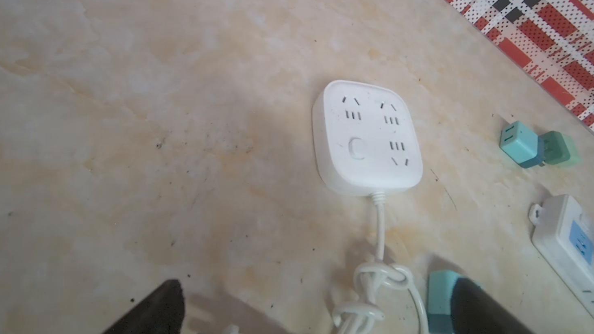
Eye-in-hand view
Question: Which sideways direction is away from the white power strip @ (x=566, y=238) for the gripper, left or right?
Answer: left

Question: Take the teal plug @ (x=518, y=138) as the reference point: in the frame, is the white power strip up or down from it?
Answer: down

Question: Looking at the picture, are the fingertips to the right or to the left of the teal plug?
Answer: left

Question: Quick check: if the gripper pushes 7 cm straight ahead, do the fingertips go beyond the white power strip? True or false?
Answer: false

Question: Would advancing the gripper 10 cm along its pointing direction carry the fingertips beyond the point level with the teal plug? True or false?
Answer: false

